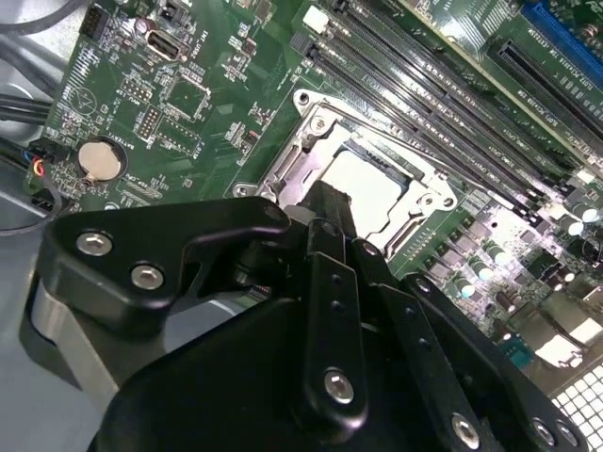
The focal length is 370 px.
**what depth is the spot at pixel (x=439, y=242) at**
Approximately 21.3 cm

**distance from the spot at pixel (x=260, y=104) to the spot at pixel (x=131, y=295)?**
Approximately 13.3 cm

**How far is the spot at pixel (x=260, y=104) from where the picture was taken?**
Approximately 17.8 cm

**Which one's further back, the spot at pixel (x=228, y=57) or the spot at pixel (x=131, y=295)?**
The spot at pixel (x=228, y=57)

**Quick one: depth of the spot at pixel (x=369, y=56)?**
Approximately 16.7 cm

**how much farther is the spot at pixel (x=431, y=246) compared to the spot at pixel (x=142, y=38)**
Approximately 4.9 cm

**Report the point-to-point distance between the spot at pixel (x=228, y=57) and the spot at pixel (x=439, y=242).**
Approximately 14.8 cm

**What is the distance between the spot at pixel (x=431, y=246) and the spot at pixel (x=369, y=56), measured point to point?**
Approximately 10.9 cm

